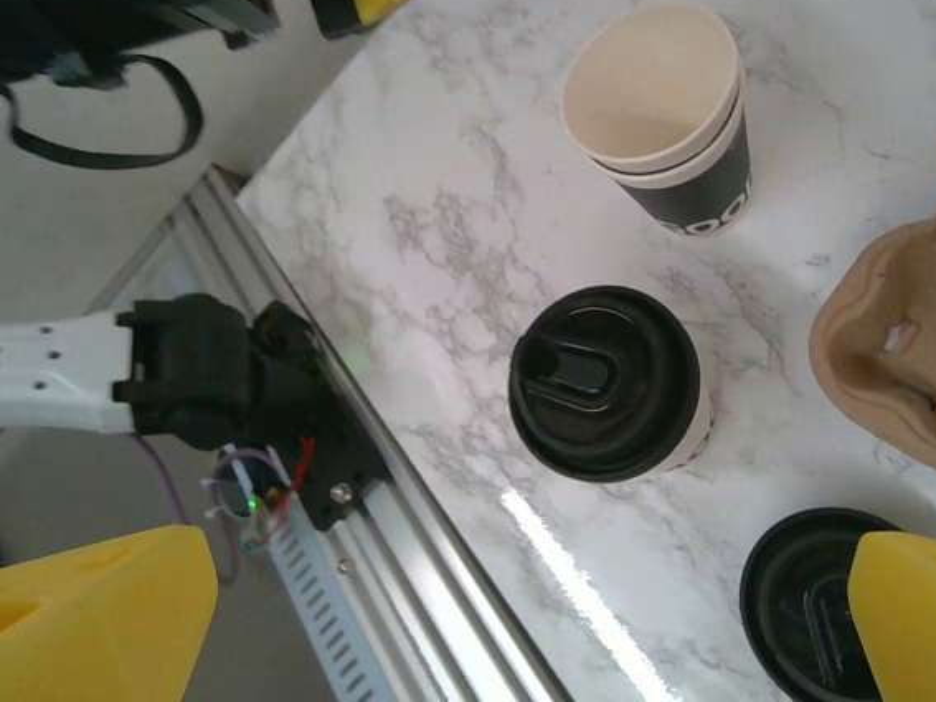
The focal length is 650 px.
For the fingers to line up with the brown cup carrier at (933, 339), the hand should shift 20.1 cm right.
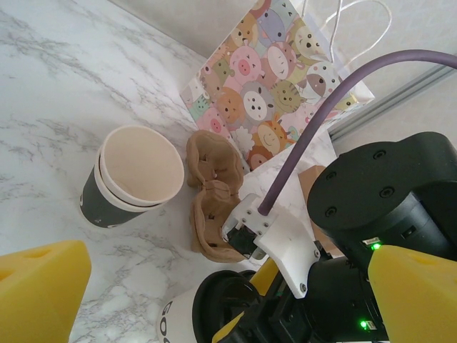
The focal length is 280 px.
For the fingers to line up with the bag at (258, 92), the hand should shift 4.1 cm right.
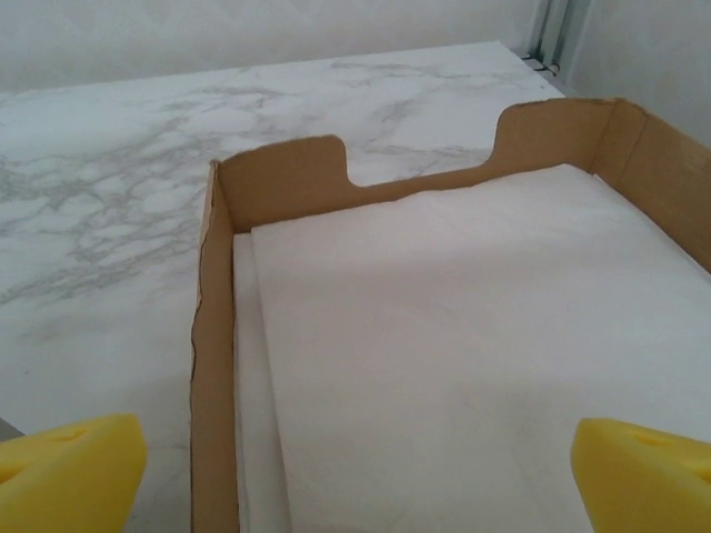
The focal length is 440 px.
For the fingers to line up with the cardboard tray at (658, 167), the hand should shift 14.3 cm right.
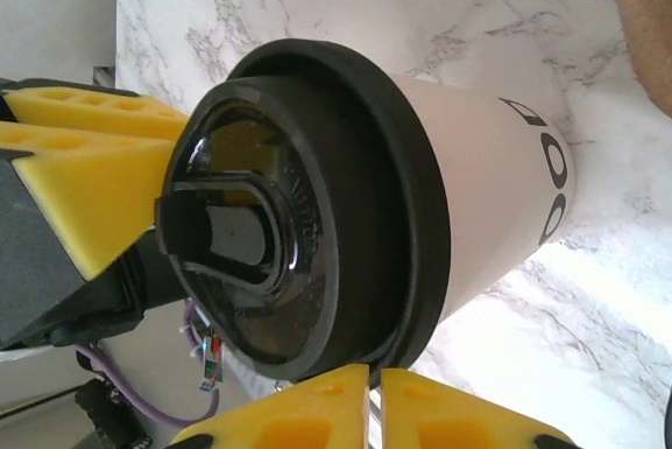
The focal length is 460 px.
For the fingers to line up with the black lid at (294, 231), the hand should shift 1.7 cm left.
